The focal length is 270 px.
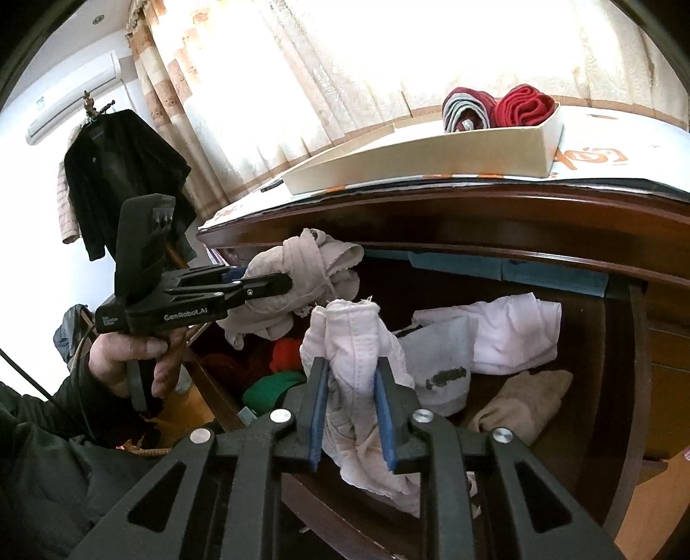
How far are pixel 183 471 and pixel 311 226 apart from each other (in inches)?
9.30

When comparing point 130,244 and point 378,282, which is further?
point 378,282

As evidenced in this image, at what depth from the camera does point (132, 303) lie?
0.148 meters

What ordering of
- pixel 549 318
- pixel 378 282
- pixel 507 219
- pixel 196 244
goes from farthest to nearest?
pixel 196 244 → pixel 378 282 → pixel 549 318 → pixel 507 219

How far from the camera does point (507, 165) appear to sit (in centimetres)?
11.4

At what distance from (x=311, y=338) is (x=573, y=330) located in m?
0.224

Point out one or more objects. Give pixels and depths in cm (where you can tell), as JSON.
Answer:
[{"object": "drawer", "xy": [632, 388]}, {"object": "white underwear", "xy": [352, 345], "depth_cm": 11.1}]

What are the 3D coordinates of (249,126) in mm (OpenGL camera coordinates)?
(-405, 692, -861)

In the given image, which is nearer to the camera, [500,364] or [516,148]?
[516,148]

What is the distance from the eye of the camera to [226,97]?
2.606 feet

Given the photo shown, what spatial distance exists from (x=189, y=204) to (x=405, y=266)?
1.227 m

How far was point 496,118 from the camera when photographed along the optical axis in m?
0.167

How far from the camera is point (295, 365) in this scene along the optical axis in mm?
236

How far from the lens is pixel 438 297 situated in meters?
0.284

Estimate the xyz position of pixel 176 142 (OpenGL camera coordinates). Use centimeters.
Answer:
(-104.5, 93.3, -114.4)

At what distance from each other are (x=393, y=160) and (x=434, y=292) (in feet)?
0.546

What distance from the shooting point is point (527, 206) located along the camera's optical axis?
0.113m

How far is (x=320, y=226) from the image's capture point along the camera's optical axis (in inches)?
9.70
